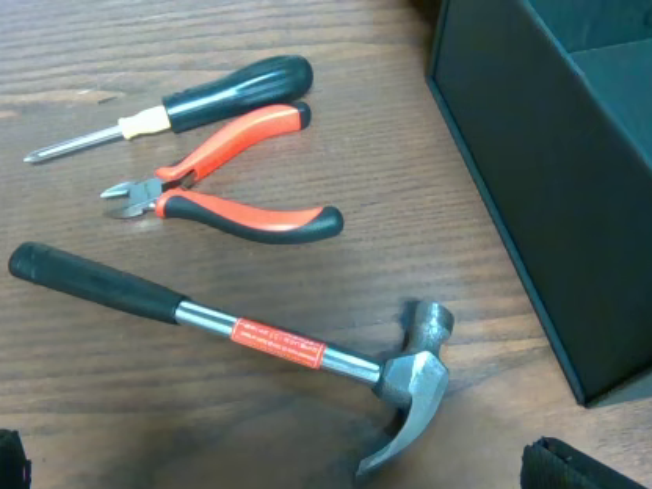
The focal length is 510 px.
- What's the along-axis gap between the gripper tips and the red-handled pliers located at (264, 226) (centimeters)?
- Roughly 13.0 cm.
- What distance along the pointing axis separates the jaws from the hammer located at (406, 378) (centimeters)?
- Roughly 7.0 cm.
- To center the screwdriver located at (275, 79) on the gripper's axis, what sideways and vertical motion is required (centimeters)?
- Left: 0.1 cm and up: 5.2 cm.
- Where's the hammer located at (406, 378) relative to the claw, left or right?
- Right.
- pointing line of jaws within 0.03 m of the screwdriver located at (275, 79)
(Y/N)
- N.
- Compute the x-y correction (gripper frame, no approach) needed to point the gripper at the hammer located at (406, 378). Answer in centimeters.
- Right: 4.5 cm and down: 3.3 cm.
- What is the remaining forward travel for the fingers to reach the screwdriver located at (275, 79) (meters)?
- Roughly 0.199 m.
